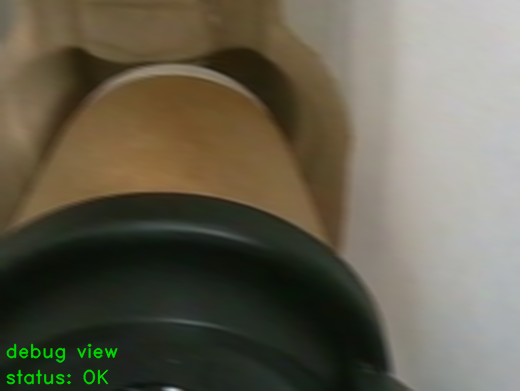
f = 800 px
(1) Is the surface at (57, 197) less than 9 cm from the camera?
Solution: No.
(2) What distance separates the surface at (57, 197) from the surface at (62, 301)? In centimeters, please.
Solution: 3.5 cm.
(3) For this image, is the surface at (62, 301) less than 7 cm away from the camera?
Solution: No.
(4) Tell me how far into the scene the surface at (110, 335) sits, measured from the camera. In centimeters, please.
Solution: 12.4 cm.
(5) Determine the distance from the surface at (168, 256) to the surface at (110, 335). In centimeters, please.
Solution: 1.7 cm.
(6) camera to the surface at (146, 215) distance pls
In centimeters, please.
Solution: 13.1 cm.
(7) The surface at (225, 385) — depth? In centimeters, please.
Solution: 13.2 cm.
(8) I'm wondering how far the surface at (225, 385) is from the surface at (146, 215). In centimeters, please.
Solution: 3.1 cm.
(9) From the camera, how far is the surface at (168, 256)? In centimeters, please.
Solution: 13.1 cm.
